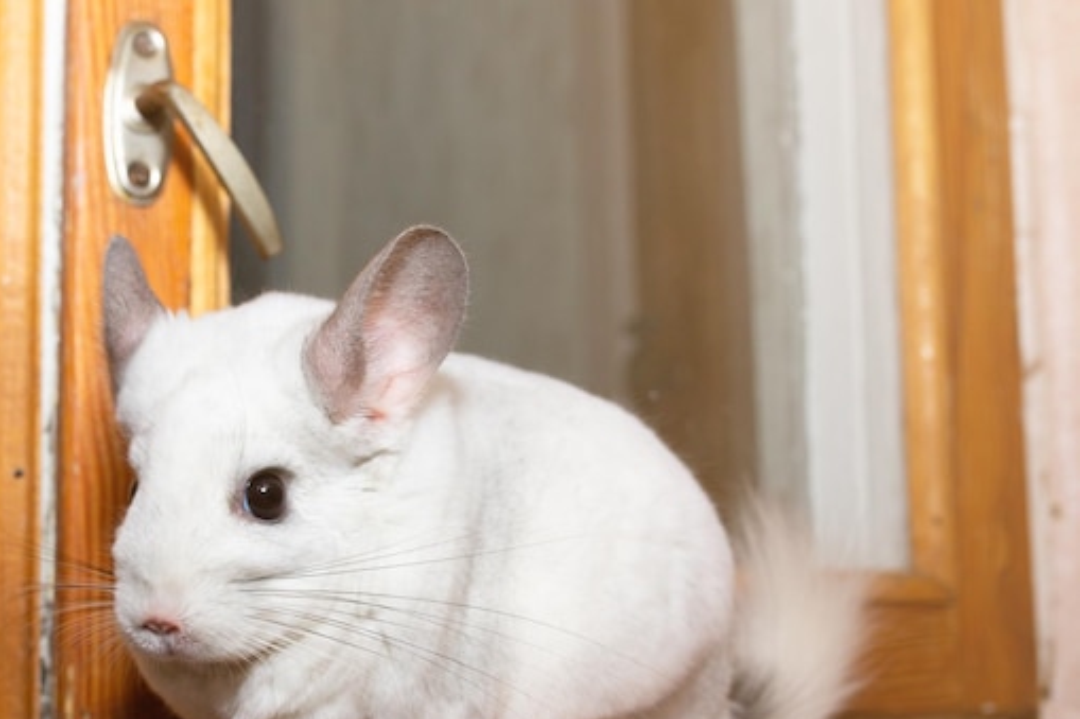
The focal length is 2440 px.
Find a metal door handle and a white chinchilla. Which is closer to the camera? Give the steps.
Metal door handle: pixel (151, 132), depth ≈ 90.8 cm
White chinchilla: pixel (442, 565), depth ≈ 79.5 cm
Compare the depths: 79.5 < 90.8
Answer: white chinchilla
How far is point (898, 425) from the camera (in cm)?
112.1
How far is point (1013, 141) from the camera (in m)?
1.157
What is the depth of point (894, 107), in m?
1.125
